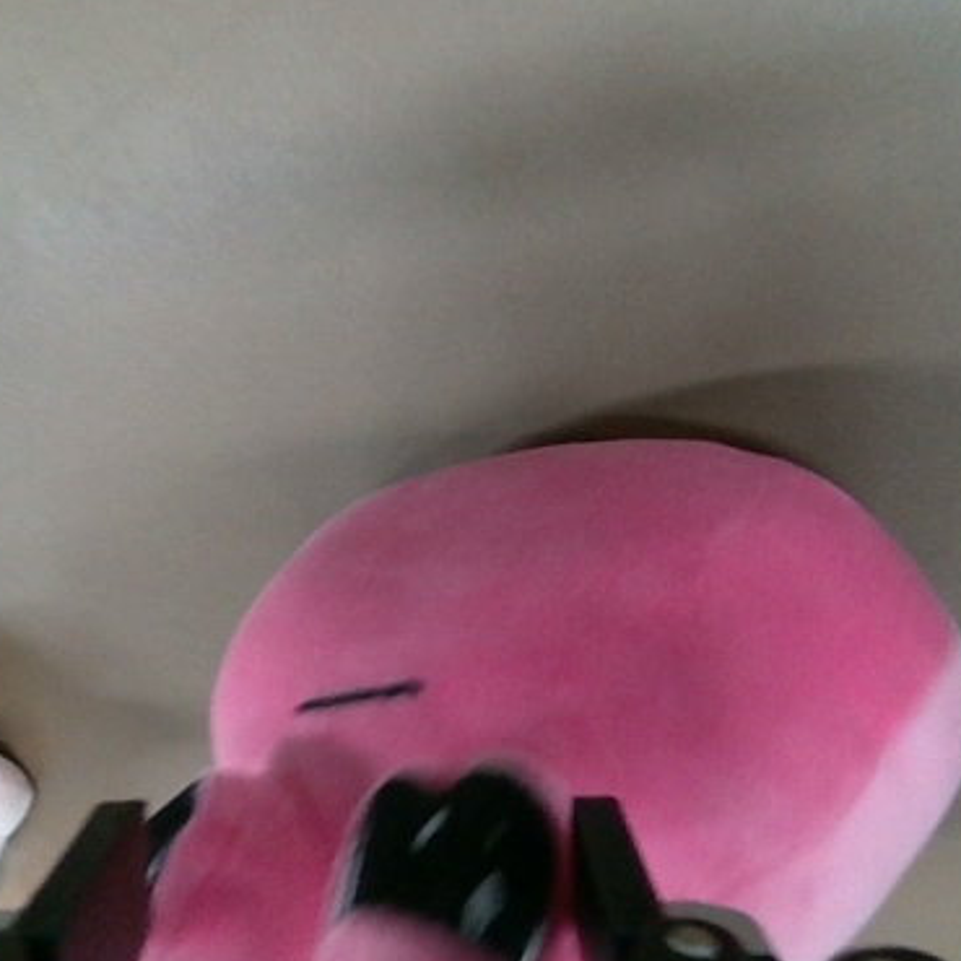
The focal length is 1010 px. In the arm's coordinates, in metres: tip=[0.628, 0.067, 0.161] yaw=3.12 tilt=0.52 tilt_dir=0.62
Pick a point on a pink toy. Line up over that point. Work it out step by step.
Pink toy: at (673, 629)
Where the gripper would land: (375, 812)
Gap right in the image ≈ 0.039 m
Gap up in the image ≈ 0.018 m
Image right, in the arm's axes = (cos(yaw), sin(yaw)) = (cos(3.12), sin(3.12)) = (-1.000, 0.022)
Image up, in the arm's axes = (-sin(yaw), cos(yaw)) = (-0.022, -1.000)
Move = gap right × image right + gap up × image up = 0.039 × (-1.000, 0.022) + 0.018 × (-0.022, -1.000) = (-0.039, -0.017) m
Goal = tip + move = (0.628, 0.067) + (-0.039, -0.017) = (0.589, 0.050) m
Length of the move = √((-0.039)² + (-0.017)²) = 0.043 m
Lined up to begin with (within 0.02 m)? 0.043 ≥ 0.02, so no
